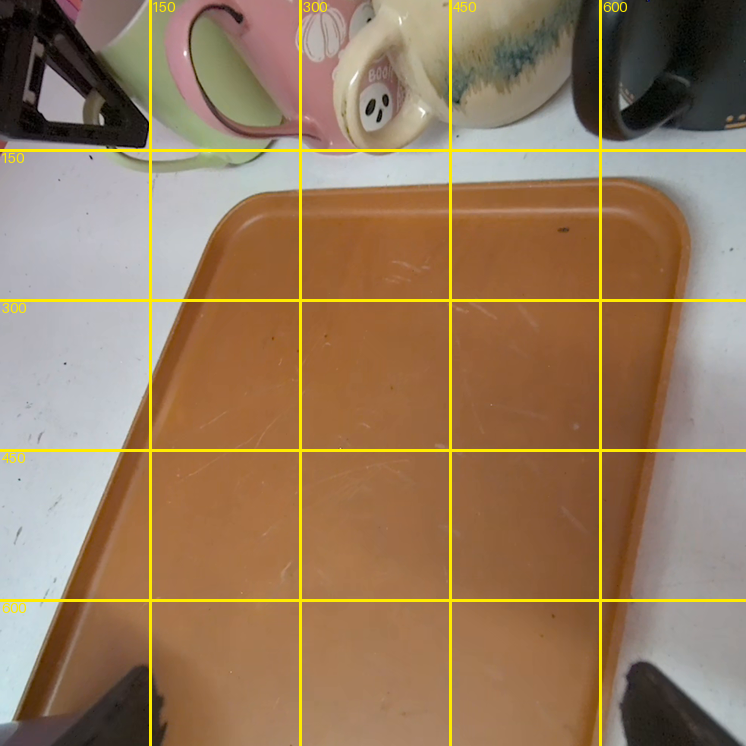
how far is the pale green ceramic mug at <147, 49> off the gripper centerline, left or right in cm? 11.4 centimeters left.
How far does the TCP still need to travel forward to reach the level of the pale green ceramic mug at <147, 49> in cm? 24.4 centimeters.
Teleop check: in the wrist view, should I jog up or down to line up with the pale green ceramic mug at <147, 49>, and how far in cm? 12.1 centimeters up.
